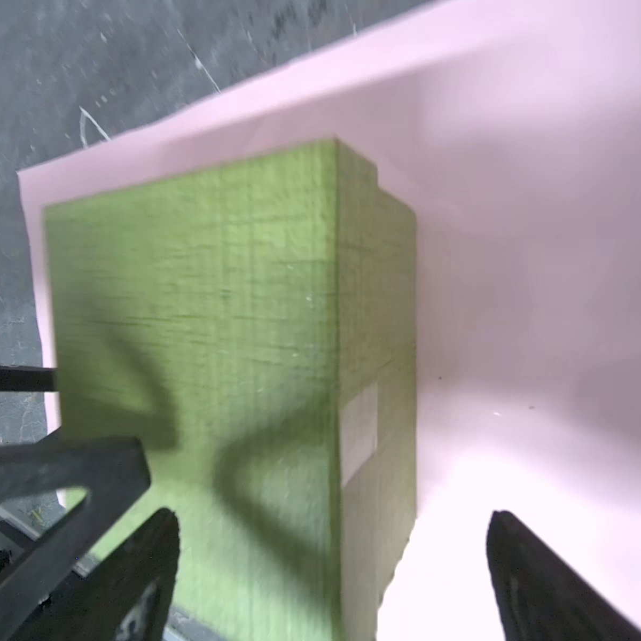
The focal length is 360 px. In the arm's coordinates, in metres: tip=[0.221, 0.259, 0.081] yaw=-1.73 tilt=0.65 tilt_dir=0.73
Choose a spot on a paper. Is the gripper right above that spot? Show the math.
Paper: pixel (625, 154)
Spot straight below the gripper: (331, 525)
Offset right in the image ≈ 0.067 m
Offset up in the image ≈ 0.097 m
Image right, in the arm's axes = (cos(yaw), sin(yaw)) = (cos(-1.73), sin(-1.73)) = (-0.159, -0.987)
Image up, in the arm's axes = (-sin(yaw), cos(yaw)) = (0.987, -0.159)
Move = offset right × image right + offset up × image up = 0.067 × (-0.159, -0.987) + 0.097 × (0.987, -0.159) = (0.085, -0.082) m
Goal = tip + move = (0.221, 0.259) + (0.085, -0.082) = (0.306, 0.177) m
Distance to move = √(0.085² + (-0.082)²) = 0.118 m
Lined up (within 0.02 m)? 0.118 ≥ 0.02, so no
